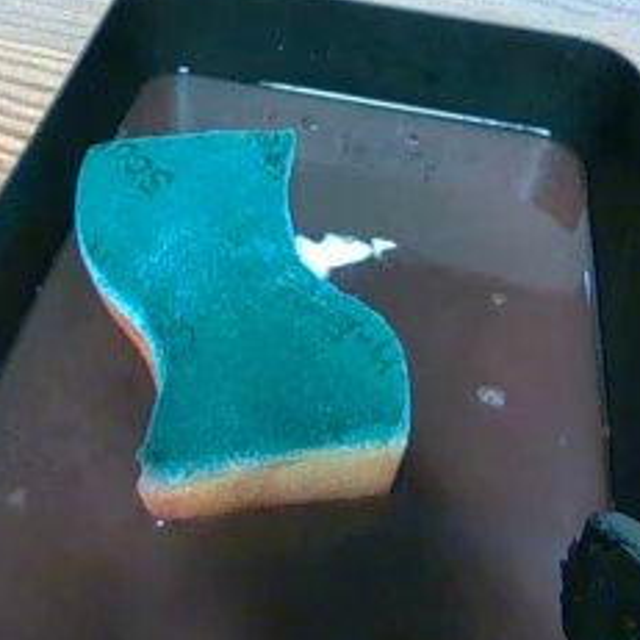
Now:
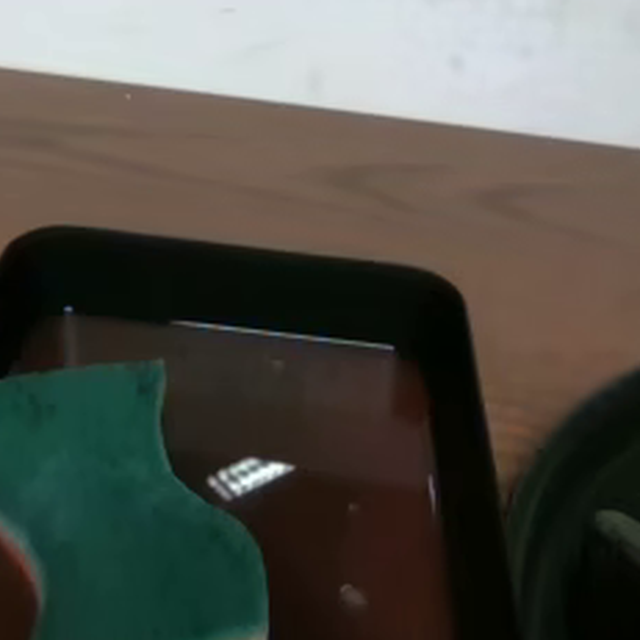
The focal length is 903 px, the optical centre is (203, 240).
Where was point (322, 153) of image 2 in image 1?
out of view
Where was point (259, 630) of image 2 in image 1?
[398, 431]
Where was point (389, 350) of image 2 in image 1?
[540, 133]
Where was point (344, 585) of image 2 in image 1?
[483, 385]
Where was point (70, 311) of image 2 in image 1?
[185, 72]
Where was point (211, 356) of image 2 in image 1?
[340, 129]
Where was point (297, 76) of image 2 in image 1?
out of view
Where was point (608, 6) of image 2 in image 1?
out of view
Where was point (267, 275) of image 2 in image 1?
[410, 40]
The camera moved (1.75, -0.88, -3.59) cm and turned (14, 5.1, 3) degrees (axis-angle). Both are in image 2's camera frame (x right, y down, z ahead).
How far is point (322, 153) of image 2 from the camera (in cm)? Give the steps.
Same point in image 1: out of view, so can't triangulate
Depth by eye: about 56.1 cm
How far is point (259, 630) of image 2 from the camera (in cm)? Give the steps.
Same point in image 1: (398, 431)
Lens distortion: small
With the camera's turn undone = (398, 431) rotated by (-14, -5.1, -3) degrees = (344, 664)
Parallax in x = 344 - 259 = 85 px
Pixels from centre = 344 - 203 = 141 px
Depth = (focal length * move right - pixels from centre * move ahead) / parallax = (903 * 1.75 - 141 * (-3.59)) / 85 = (1580.25 - (-506.19)) / 85 = 2086.44 / 85 = 24.5 cm
